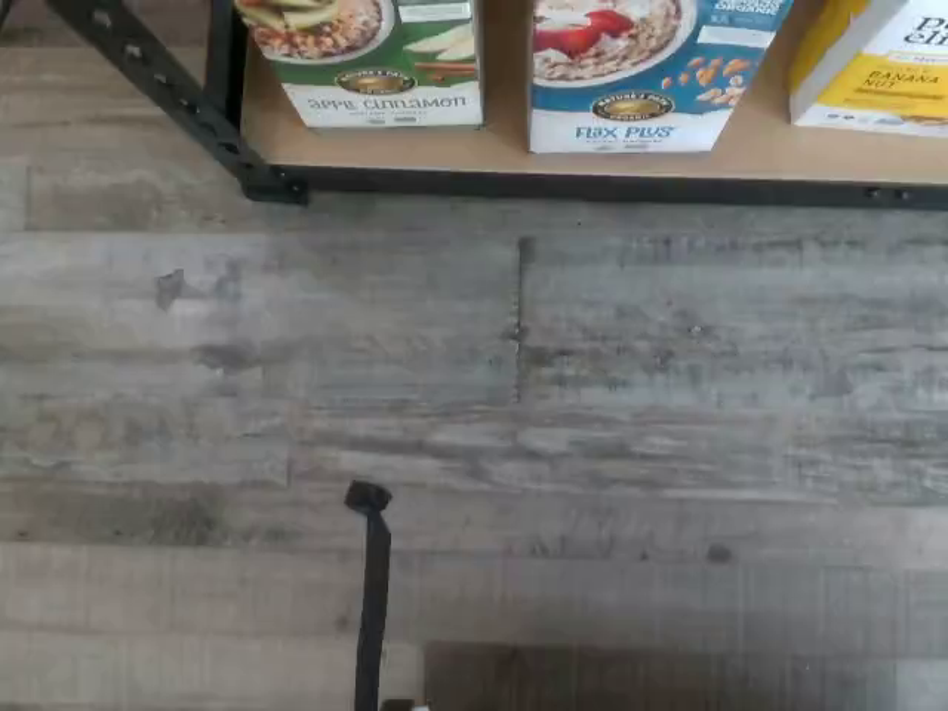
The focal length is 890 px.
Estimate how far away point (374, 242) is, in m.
0.710
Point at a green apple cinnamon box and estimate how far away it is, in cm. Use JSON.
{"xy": [357, 62], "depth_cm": 52.4}
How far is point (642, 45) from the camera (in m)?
0.477
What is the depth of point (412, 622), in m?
0.688
